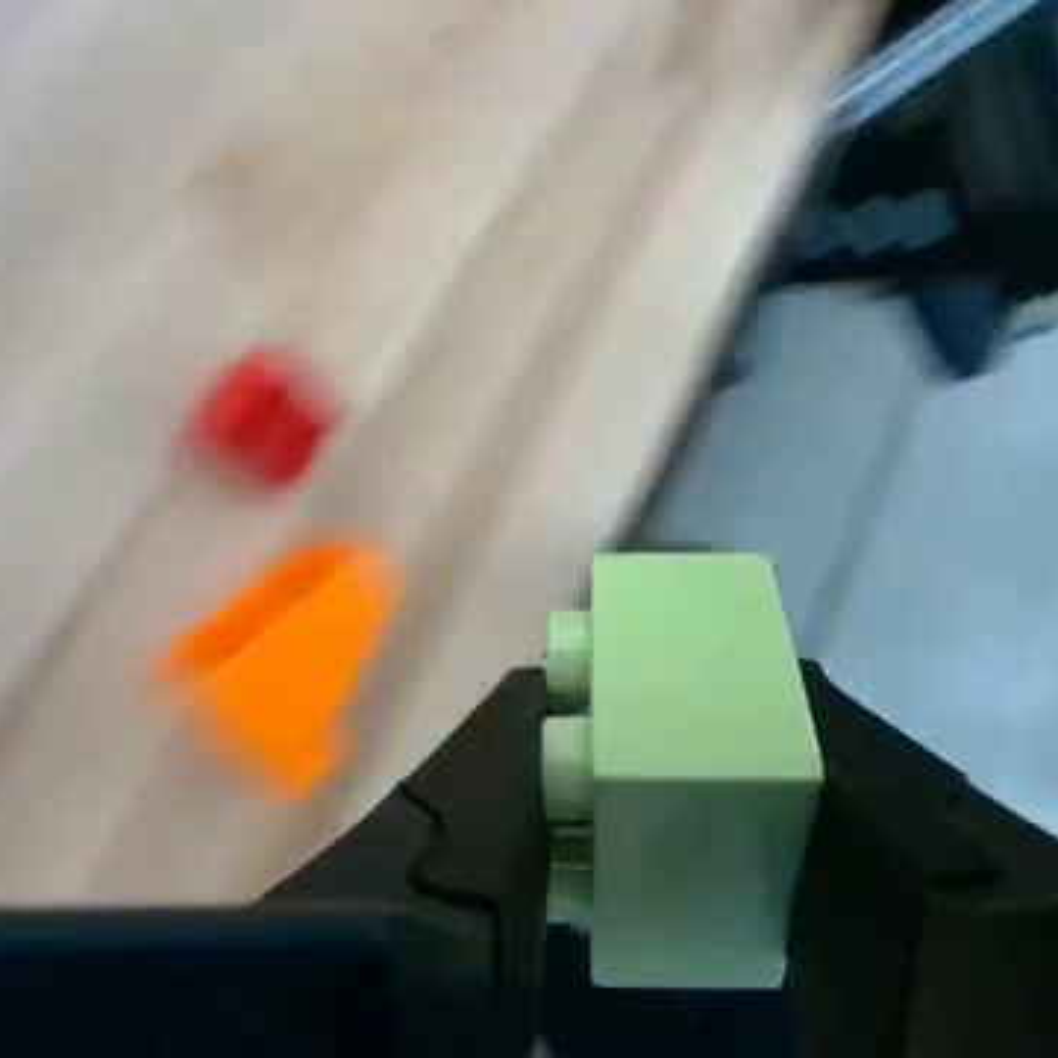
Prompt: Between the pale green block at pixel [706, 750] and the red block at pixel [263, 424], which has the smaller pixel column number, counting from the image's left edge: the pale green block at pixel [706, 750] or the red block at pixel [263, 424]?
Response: the red block

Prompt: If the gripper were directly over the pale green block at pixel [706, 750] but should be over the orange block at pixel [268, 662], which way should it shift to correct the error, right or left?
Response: left

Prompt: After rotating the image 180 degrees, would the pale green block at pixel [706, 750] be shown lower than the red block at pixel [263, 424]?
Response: no

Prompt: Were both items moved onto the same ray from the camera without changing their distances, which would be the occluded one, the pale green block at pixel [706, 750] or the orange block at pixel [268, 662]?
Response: the orange block

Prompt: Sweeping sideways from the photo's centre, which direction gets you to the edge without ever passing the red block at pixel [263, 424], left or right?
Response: right

